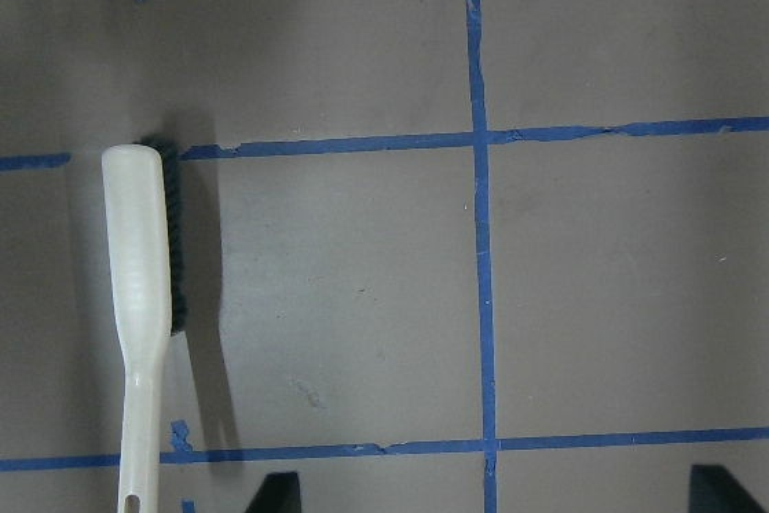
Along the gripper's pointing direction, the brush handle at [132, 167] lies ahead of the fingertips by 0.269 m.
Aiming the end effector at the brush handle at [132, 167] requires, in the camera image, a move up.
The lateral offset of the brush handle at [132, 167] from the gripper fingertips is 0.216 m left.
